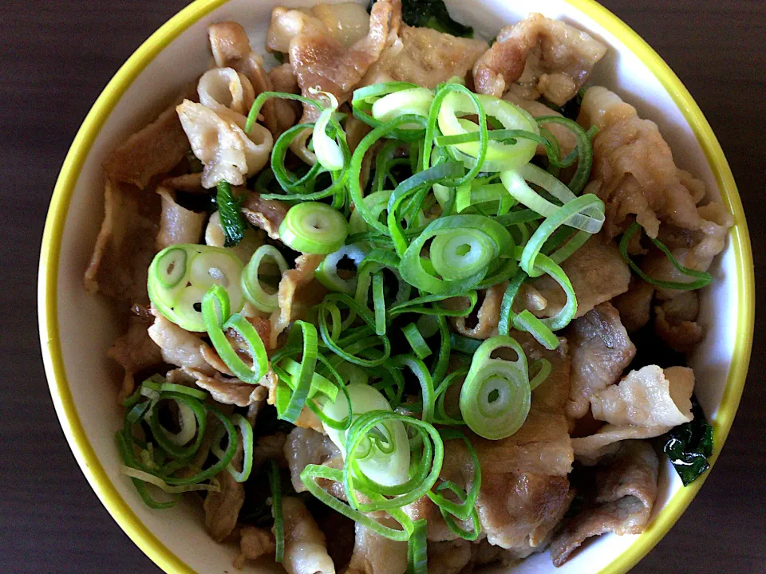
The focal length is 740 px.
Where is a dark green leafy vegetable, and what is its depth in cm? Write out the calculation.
Location: (689, 446)
Edge pixels: (684, 485), (696, 399)
Apparent size = sqrt((696 - 684)^2 + (485 - 399)^2) = 87 px
Actual size: about 1.9 cm
Depth = focal length * actual size / apparent size = 740 * 1.9 / 87 = 16.2 cm
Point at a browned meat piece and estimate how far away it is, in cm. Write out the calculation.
Location: (643, 174)
Edge pixels: (582, 100), (712, 257)
Apparent size = sqrt((712 - 582)^2 + (257 - 100)^2) = 204 px
Actual size: about 4.6 cm
Depth = focal length * actual size / apparent size = 740 * 4.6 / 204 = 16.7 cm
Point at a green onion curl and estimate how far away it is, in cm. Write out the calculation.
Location: (680, 268)
Edge pixels: (620, 240), (705, 286)
Apparent size = sqrt((705 - 620)^2 + (286 - 240)^2) = 97 px
Actual size: about 2.2 cm
Depth = focal length * actual size / apparent size = 740 * 2.2 / 97 = 16.8 cm
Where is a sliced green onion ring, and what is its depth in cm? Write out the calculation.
Location: (496, 391)
Edge pixels: (491, 439), (502, 335)
Apparent size = sqrt((502 - 491)^2 + (439 - 335)^2) = 105 px
Actual size: about 2.2 cm
Depth = focal length * actual size / apparent size = 740 * 2.2 / 105 = 15.5 cm
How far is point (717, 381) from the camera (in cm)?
16.5
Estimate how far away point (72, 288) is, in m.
0.165
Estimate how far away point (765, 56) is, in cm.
21.5
